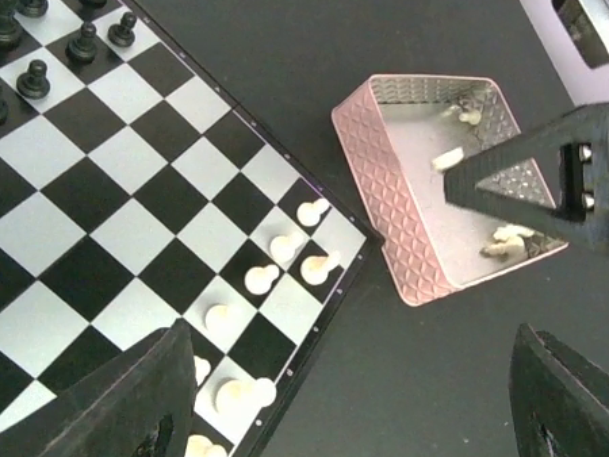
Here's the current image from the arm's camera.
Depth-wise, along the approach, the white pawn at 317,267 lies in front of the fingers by 19.4 cm.
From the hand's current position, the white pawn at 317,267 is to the left.
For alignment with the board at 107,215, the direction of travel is left.
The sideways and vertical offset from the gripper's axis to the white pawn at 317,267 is 2.4 cm to the left and 11.8 cm down.
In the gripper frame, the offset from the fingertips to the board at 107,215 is 13.2 cm to the left, 6.8 cm down and 16.8 cm forward.
